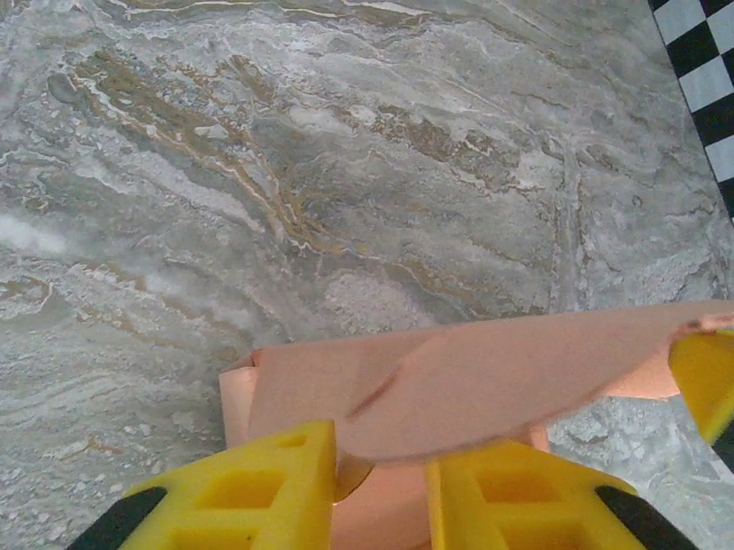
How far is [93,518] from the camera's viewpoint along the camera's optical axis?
176mm

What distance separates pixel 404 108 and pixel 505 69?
4.46 inches

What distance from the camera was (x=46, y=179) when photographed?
194 millimetres

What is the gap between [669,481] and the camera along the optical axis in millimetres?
333

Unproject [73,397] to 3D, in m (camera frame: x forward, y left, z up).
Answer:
(0.182, 0.122, -0.050)

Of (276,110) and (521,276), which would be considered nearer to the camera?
(276,110)

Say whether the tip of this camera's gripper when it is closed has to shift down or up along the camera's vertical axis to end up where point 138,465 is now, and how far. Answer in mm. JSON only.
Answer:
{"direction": "down", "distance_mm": 45}

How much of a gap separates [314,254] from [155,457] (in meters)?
0.121

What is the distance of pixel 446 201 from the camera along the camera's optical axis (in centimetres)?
29.4

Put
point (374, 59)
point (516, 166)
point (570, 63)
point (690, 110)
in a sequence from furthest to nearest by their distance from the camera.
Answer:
point (690, 110)
point (570, 63)
point (516, 166)
point (374, 59)

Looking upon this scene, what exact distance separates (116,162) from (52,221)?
0.039 metres

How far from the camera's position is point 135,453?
0.614 feet

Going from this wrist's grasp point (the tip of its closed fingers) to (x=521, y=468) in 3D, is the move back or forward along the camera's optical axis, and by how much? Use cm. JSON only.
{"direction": "back", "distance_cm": 2.4}

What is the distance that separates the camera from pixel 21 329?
0.586 ft

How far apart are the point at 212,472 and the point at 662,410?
382 millimetres

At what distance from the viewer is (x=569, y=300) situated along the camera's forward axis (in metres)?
0.326

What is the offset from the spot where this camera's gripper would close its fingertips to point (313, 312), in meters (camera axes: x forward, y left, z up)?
(0.143, 0.032, 0.016)

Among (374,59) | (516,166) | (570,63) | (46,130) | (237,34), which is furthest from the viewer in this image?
(570,63)

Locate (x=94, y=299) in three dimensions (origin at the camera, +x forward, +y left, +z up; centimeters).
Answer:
(19.2, 12.0, -1.0)

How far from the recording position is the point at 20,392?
174mm

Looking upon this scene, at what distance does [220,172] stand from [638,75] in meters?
0.430

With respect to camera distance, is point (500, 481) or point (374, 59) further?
point (374, 59)

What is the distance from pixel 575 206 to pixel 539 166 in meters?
0.044

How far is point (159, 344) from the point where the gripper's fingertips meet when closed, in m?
0.144

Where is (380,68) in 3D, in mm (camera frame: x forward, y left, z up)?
(293, -5, 136)

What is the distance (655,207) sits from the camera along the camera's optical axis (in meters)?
0.405

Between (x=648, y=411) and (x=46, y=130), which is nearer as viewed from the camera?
(x=46, y=130)
